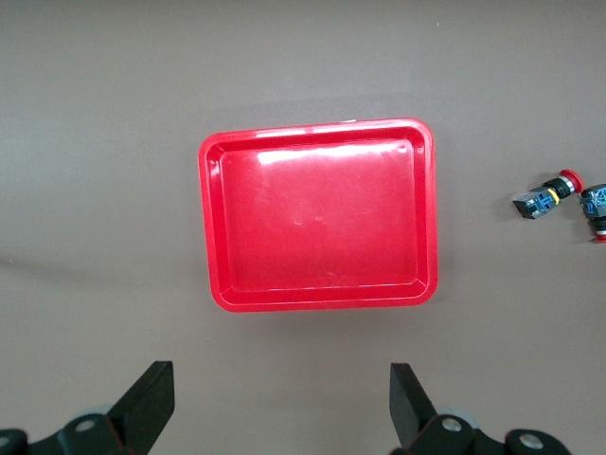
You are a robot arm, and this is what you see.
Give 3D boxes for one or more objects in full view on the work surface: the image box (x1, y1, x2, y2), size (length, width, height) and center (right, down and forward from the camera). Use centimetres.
red plastic tray: [199, 118, 438, 312], [32.6, 26.2, 2.8], [2.2, -1.3, 53.6] cm

